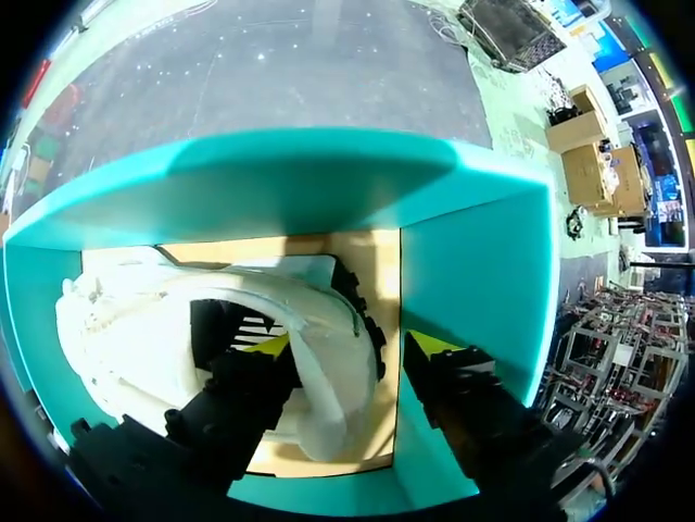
In this image, the depth of the surface at 496,283 is roughly 8 centimetres.
The depth of the surface at 432,248 is 13 centimetres.
Checking the surface at 466,121 against the surface at 255,298, the one with less depth is the surface at 255,298.
